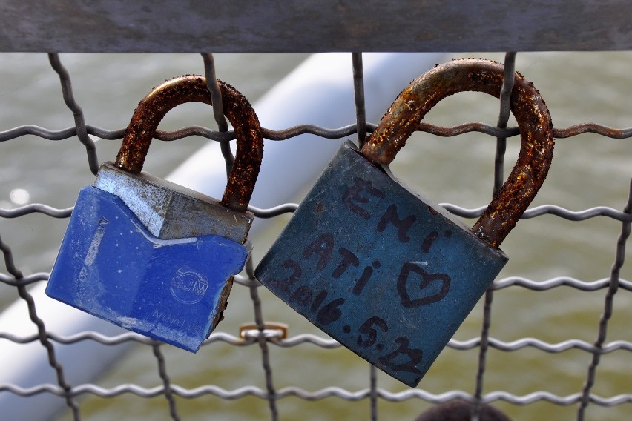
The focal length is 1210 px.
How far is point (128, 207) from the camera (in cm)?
30.9
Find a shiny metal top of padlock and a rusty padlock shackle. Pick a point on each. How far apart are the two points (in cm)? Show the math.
Shiny metal top of padlock: at (173, 207), depth ≈ 30.9 cm
Rusty padlock shackle: at (521, 112), depth ≈ 30.0 cm
Offset in the image plane ≈ 9.1 cm
Depth offset = 30.9 - 30.0 = 0.9 cm
Straight-line distance = √(offset in the image plane² + depth offset²) = √(9.1² + 0.9²) = 9.1 cm
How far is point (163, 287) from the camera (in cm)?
31.4
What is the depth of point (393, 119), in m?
0.299
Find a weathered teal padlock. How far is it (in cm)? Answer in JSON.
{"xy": [402, 233], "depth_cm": 30.6}
